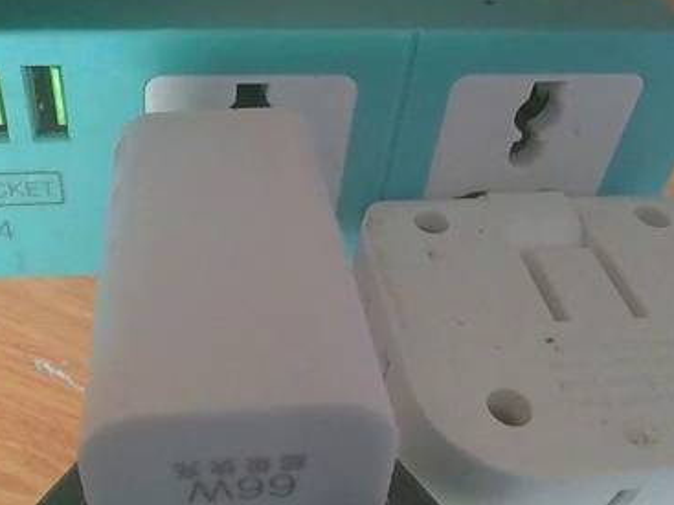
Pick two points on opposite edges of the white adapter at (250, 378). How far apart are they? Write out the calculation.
Actual span ≈ 2.5 cm
Opposite edges: (89, 392), (377, 368)
Apparent span = sqrt((377 - 89)^2 + (392 - 368)^2) = 289 px
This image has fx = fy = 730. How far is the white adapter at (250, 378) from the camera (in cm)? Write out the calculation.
Depth = focal length * actual span / apparent span = 730 * 2.5 / 289 = 6.3 cm
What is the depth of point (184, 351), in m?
0.065
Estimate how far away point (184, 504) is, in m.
0.067
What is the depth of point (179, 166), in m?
0.090
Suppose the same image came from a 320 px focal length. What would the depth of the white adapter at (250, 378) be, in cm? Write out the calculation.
Depth = focal length * actual span / apparent span = 320 * 2.5 / 289 = 2.8 cm
